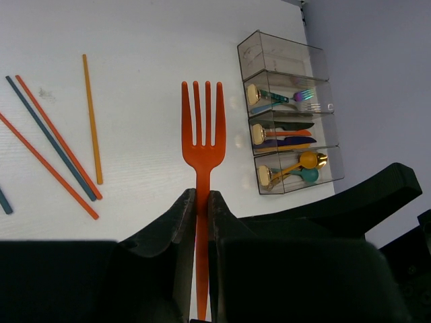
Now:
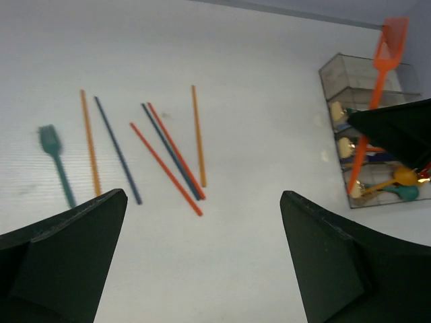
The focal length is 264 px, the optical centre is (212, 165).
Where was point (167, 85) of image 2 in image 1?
[45, 51]
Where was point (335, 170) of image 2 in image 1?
[247, 156]
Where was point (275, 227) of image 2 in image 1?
hidden
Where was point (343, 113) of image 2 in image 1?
[258, 97]
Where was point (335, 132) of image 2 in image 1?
[250, 116]
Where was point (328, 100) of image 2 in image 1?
[244, 81]
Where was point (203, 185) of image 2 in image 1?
[99, 182]
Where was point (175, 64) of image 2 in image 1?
[56, 21]
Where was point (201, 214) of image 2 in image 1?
[96, 217]
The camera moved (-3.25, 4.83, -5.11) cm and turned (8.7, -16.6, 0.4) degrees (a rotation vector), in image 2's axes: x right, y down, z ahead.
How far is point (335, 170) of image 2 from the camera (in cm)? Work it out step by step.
Match in image 1: (247, 156)
Lens distortion: small
Corrected for the turn = (247, 156) rotated by (-8.7, 16.6, -0.4) degrees = (331, 197)
Disparity in y = 197 - 170 = 27 px
Pixels from centre = 197 - 165 = 32 px
Depth = (focal length · move down - pixels from centre · move ahead) / disparity = (264 · 4.83 - 32 · (-5.11)) / 27 = (1275.12 - (-163.52)) / 27 = 1438.64 / 27 = 53.3 cm
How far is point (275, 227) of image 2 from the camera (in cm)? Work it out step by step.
Match in image 1: hidden, so can't triangulate
Depth by eye ≈ 45.9 cm
